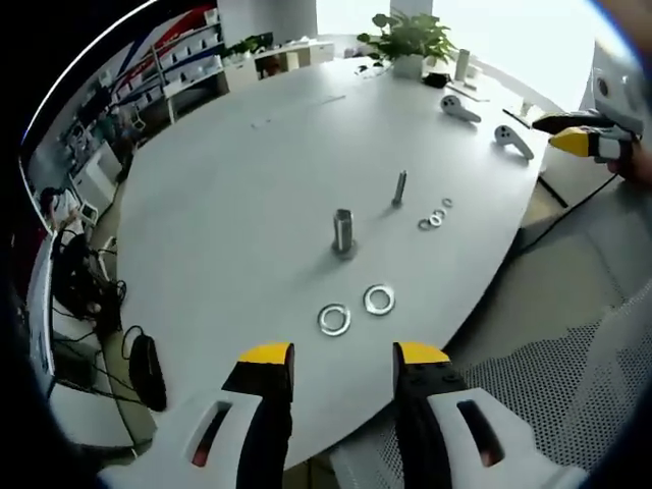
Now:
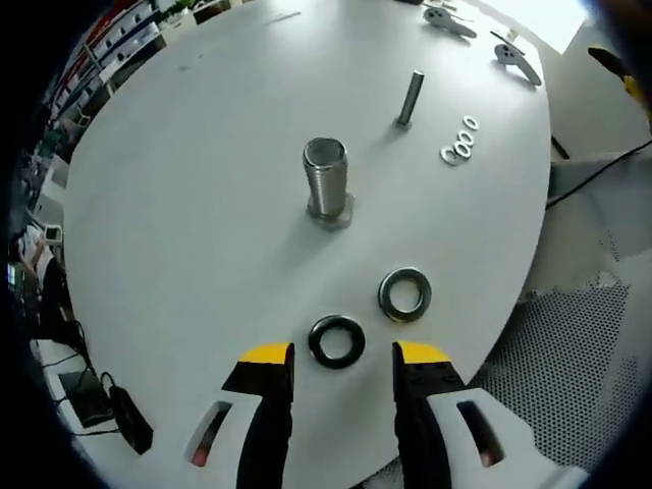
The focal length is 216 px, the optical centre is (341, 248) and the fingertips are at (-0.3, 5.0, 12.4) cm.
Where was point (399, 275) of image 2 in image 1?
[377, 289]
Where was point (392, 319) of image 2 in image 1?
[370, 315]
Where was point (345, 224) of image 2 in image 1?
[351, 257]
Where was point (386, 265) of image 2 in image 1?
[370, 283]
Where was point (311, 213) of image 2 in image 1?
[333, 248]
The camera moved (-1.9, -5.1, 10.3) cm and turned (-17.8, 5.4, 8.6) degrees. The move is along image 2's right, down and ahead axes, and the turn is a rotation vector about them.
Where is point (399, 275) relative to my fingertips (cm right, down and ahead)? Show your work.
In image 1: (377, 289)
Lens distortion: small
Without the rotation = (377, 289) rotated by (17.8, -5.4, -8.6) degrees = (357, 217)
Parallax in y = 217 - 275 = -58 px
Pixels from centre = 217 - 248 = -31 px
Depth = (focal length * move down - pixels from centre * move ahead) / parallax = (216 * (-5.1) - (-31) * 10.3) / (-58) = (-1101.6 - (-319.3)) / (-58) = -782.3 / (-58) = 13.5 cm
Right of the camera ~ 3.8 cm
Down from the camera ~ 1.7 cm
From the fingertips = (right, down, depth) - fingertips = (3.8, 1.7, 13.5) - (-0.3, 5.0, 12.4) = (4.1, -3.3, 1.1) cm
Between the fingers? no
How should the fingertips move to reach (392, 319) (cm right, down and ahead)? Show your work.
In image 1: (370, 315)
Lens distortion: small
Without the rotation = (370, 315) rotated by (17.8, -5.4, -8.6) degrees = (353, 242)
Parallax in y = 242 - 319 = -77 px
Pixels from centre = 242 - 248 = -6 px
Depth = (focal length * move down - pixels from centre * move ahead) / parallax = (216 * (-5.1) - (-6) * 10.3) / (-77) = (-1101.6 - (-61.8)) / (-77) = -1039.8 / (-77) = 13.5 cm
Right of the camera ~ 3.4 cm
Down from the camera ~ 4.7 cm
From the fingertips = (right, down, depth) - fingertips = (3.4, 4.7, 13.5) - (-0.3, 5.0, 12.4) = (3.7, -0.3, 1.1) cm
Between the fingers? maybe
